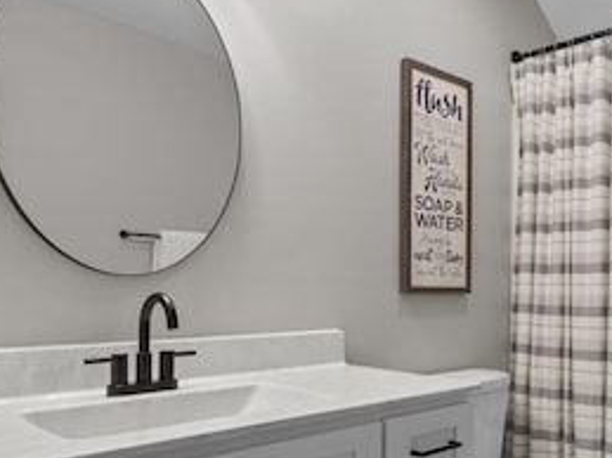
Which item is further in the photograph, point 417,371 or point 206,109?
point 417,371

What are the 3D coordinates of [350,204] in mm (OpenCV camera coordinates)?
(157, -72, 2013)

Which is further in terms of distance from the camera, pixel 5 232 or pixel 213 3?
pixel 213 3

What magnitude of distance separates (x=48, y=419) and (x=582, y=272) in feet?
5.51

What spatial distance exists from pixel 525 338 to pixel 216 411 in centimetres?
132

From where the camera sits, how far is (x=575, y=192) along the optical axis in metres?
2.18

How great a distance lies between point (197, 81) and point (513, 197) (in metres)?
1.35

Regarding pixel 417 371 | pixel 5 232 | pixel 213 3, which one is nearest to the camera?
pixel 5 232

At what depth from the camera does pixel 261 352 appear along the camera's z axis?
1.73 m

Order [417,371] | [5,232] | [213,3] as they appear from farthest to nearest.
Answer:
[417,371]
[213,3]
[5,232]

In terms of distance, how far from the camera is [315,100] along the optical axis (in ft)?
6.44

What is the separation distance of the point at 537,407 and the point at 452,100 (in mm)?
1180

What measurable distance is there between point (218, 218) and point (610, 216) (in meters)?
1.30

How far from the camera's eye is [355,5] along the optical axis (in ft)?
6.82

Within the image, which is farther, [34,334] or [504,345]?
[504,345]

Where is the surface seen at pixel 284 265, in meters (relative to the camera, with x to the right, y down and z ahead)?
(-0.04, 0.11, 1.86)

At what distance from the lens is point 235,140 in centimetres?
177

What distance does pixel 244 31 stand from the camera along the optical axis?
1.84 m

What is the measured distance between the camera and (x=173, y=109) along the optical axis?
170 cm

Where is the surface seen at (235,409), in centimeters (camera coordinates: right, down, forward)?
(-15, 42, 149)

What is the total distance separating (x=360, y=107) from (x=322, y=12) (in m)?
0.29

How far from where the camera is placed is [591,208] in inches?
82.6

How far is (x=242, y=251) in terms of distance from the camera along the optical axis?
1786mm
